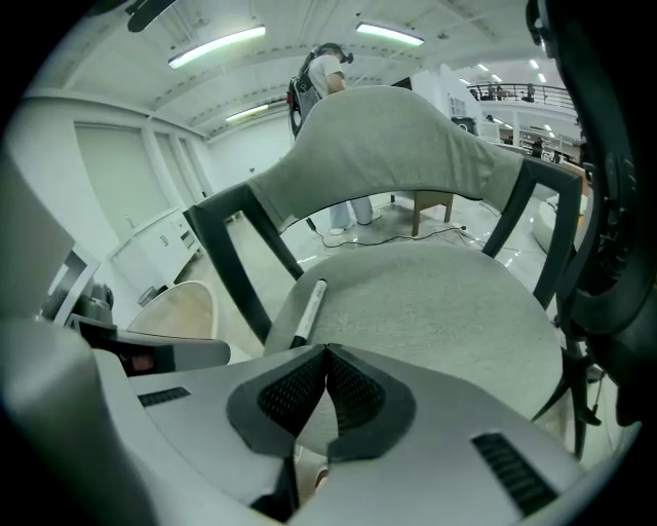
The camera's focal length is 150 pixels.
Do you have the black-and-white marker in sight? Yes
